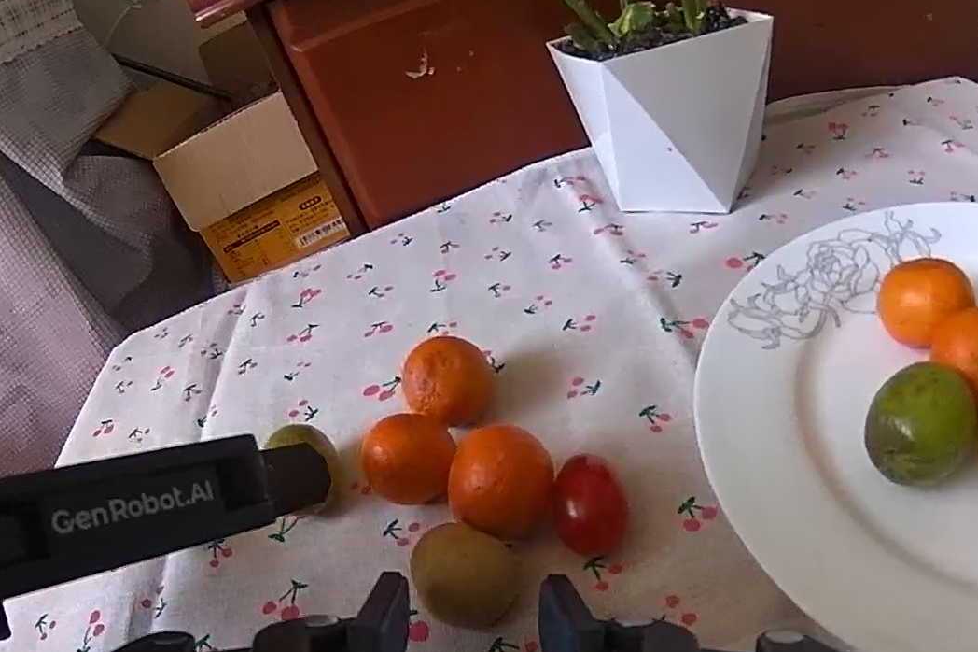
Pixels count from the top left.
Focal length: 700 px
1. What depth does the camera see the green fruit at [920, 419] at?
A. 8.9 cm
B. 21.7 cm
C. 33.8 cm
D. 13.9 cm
D.
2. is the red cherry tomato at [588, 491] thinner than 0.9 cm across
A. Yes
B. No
B.
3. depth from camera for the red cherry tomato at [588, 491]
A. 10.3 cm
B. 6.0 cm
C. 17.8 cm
C.
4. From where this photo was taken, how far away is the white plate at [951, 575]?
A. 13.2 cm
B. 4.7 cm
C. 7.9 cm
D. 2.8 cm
A.
